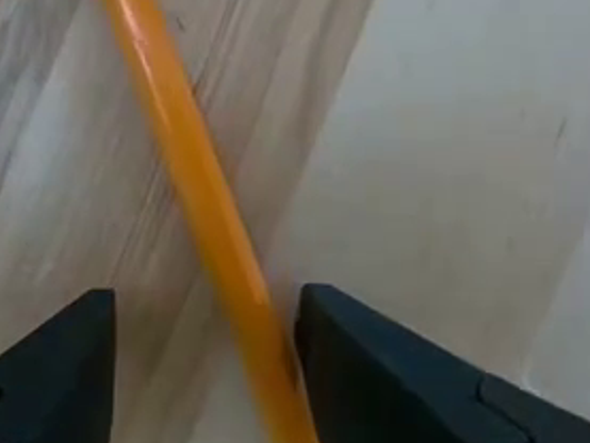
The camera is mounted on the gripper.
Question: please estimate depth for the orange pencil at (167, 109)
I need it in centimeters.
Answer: The orange pencil at (167, 109) sits about 9.9 cm away.

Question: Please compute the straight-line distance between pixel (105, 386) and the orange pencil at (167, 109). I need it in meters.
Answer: My estimate is 0.040 m.

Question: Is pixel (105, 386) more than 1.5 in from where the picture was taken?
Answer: yes

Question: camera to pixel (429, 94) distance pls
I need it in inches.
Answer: 4.3 in, roughly.

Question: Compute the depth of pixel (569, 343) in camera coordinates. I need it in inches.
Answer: The depth is 4.6 in.

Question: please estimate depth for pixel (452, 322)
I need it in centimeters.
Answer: Approximately 11.3 cm.

